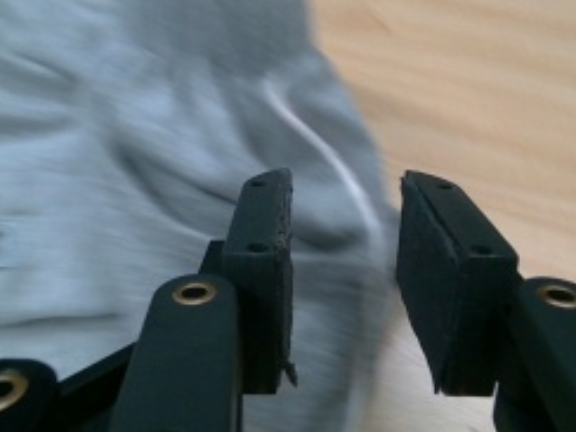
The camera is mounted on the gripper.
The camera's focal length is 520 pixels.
The distance between the lens and the grey shorts at [41, 173] is 22.2 cm.
For the point at [17, 53] versus the point at [74, 317], the deeper object is the point at [17, 53].
Given the point at [539, 260] and the point at [343, 24], the farther one from the lens is the point at [343, 24].
Out of the point at [364, 97] and the point at [360, 411], closest to the camera is the point at [360, 411].
The camera sees the point at [12, 57] at a depth of 26.6 cm.
